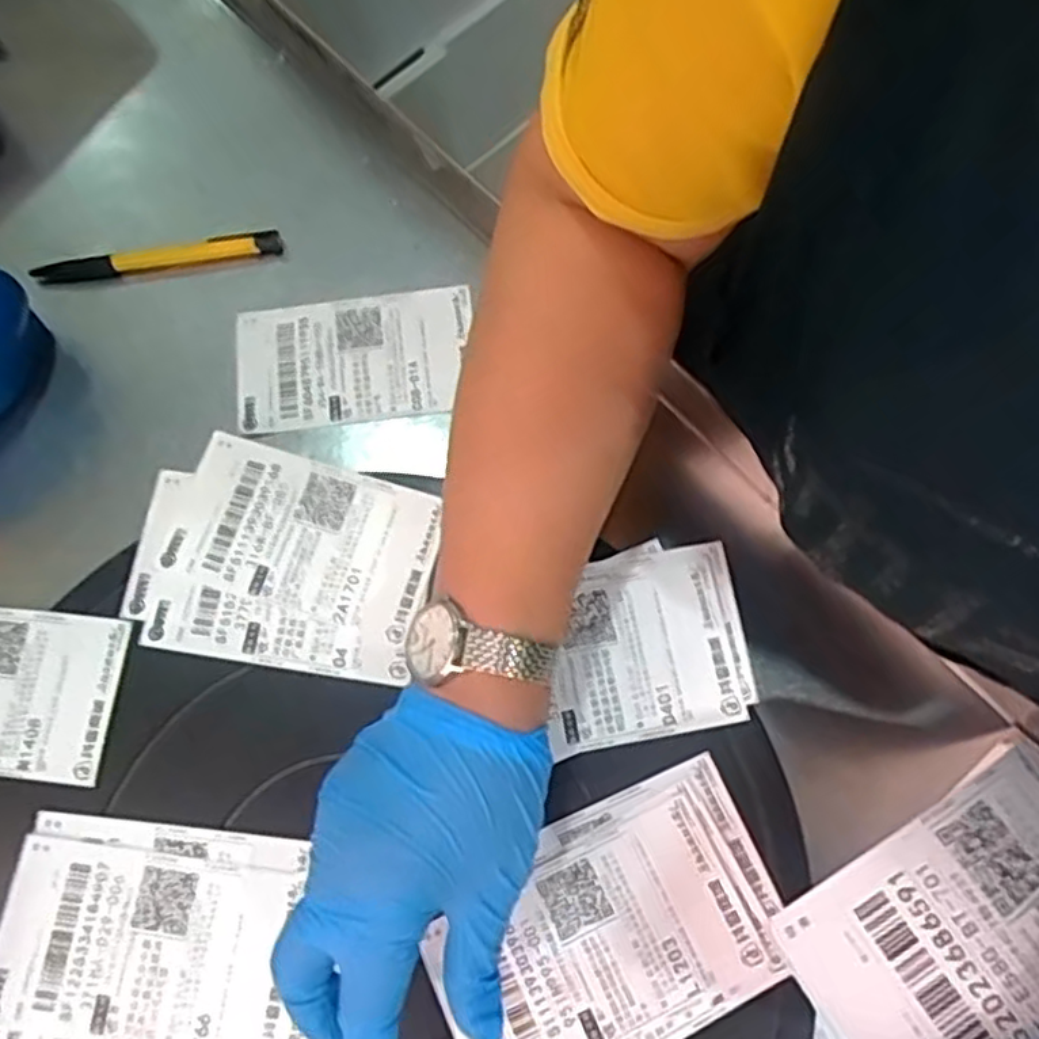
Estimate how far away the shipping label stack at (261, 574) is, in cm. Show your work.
Opposite edges: (142, 531), (426, 592)
Real span parallel to the image plane ≈ 14.1 cm
Apparent span = √((426 − 142)² + (592 − 531)²) = 290 px
Focal length ≈ 850 px
Distance from the camera = focal length × real span / apparent span = 850 × 14.1 / 290 = 41.3 cm
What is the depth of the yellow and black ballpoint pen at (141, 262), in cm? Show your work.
Opposite edges: (30, 276), (284, 241)
Real span parallel to the image plane ≈ 14.5 cm
Apparent span = √((284 − 30)² + (276 − 241)²) = 256 px
Distance from the camera = focal length × real span / apparent span = 850 × 14.5 / 256 = 48.1 cm
